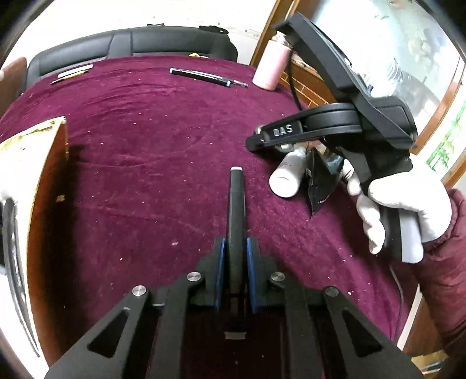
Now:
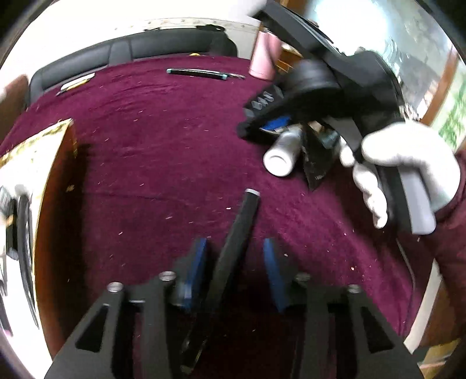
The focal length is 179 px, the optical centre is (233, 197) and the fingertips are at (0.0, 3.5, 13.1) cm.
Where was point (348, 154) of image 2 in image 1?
[355, 185]
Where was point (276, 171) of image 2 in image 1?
[281, 192]
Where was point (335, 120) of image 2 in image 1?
[348, 153]
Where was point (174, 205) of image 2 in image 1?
[177, 231]
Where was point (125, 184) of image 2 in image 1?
[122, 200]
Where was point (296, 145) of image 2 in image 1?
[301, 166]
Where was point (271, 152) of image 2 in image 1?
[277, 173]
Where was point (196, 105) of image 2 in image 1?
[199, 113]
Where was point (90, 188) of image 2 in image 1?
[83, 202]
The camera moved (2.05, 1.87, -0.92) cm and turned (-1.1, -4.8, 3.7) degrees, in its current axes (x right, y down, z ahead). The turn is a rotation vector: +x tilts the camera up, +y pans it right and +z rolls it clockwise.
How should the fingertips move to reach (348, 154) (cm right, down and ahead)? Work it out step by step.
Match in image 1: (355, 185)
Lens distortion: too large to triangulate
Depth by eye ~ 12.0 cm
Right of the camera ~ 9.2 cm
Down from the camera ~ -3.5 cm
From the fingertips = (right, down, depth) - fingertips = (9.2, -3.5, 12.0) - (0.0, 3.5, 13.1) = (9.2, -7.0, -1.1) cm
Between the fingers? no
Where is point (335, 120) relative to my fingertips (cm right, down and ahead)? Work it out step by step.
Match in image 1: (348, 153)
Lens distortion: too large to triangulate
Depth by eye ~ 11.5 cm
Right of the camera ~ 8.0 cm
Down from the camera ~ -6.0 cm
From the fingertips = (right, down, depth) - fingertips = (8.0, -6.0, 11.5) - (0.0, 3.5, 13.1) = (8.0, -9.5, -1.6) cm
Between the fingers? no
